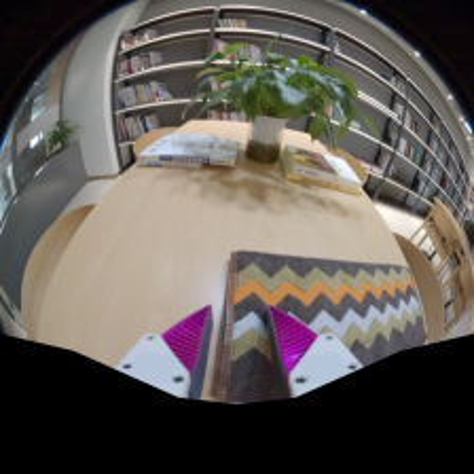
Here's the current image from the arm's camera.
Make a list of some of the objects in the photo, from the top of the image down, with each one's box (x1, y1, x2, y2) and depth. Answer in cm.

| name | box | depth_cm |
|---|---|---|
| book | [144, 114, 159, 131] | 156.0 |
| wooden chair | [133, 127, 178, 157] | 63.8 |
| book | [138, 133, 239, 167] | 43.8 |
| book | [284, 146, 362, 188] | 42.3 |
| wooden chair | [328, 148, 368, 186] | 70.0 |
| book | [279, 152, 362, 195] | 45.0 |
| zigzag patterned placemat | [214, 252, 425, 402] | 18.3 |

